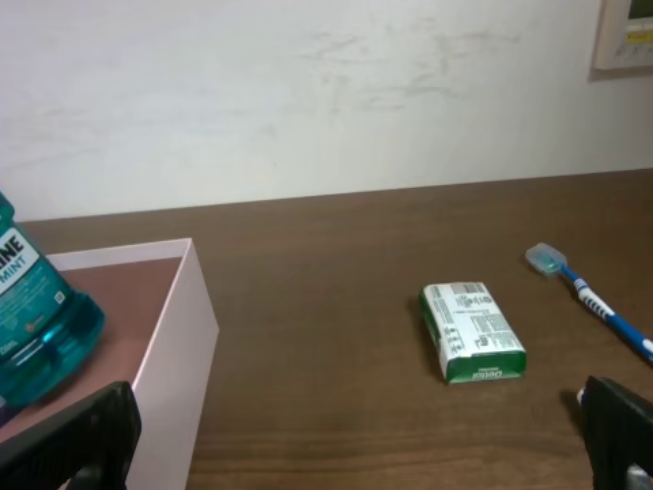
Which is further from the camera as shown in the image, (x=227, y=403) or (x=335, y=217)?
(x=335, y=217)

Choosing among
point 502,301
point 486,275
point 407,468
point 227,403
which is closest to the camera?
point 407,468

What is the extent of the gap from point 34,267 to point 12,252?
0.016 metres

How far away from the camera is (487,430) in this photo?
0.274 meters

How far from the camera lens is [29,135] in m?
0.594

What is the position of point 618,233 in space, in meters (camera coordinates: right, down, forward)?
(0.319, -0.013, 0.464)

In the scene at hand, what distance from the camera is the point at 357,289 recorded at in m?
0.425

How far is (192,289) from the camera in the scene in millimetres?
327

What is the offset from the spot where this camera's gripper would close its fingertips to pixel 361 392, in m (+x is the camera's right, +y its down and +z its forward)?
(0.020, 0.071, 0.218)

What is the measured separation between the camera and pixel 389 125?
1.922ft

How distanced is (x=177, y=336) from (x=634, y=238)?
1.501ft

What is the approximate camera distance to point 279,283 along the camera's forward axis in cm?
44.7

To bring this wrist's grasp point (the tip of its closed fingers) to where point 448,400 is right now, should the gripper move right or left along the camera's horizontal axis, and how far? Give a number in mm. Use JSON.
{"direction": "right", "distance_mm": 79}

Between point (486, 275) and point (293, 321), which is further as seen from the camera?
point (486, 275)

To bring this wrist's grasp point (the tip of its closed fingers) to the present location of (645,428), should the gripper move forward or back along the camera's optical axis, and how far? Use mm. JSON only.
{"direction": "back", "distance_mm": 24}

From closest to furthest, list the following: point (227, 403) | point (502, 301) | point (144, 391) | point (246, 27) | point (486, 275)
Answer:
1. point (144, 391)
2. point (227, 403)
3. point (502, 301)
4. point (486, 275)
5. point (246, 27)

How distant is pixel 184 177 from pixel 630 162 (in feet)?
2.081

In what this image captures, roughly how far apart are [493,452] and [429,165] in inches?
16.77

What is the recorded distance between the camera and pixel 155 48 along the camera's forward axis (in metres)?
0.542

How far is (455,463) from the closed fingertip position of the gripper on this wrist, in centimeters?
20.2

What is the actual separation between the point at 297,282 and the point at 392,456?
8.37 inches

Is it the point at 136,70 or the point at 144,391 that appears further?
the point at 136,70

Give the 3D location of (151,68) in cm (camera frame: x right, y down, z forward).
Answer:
(-21.5, -21.8, 55.3)

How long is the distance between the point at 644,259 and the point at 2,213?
1.740 feet

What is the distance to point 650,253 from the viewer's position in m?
0.424

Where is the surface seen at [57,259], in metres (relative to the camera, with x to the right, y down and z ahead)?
(-0.205, 0.011, 0.347)

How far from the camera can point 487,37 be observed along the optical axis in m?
0.532
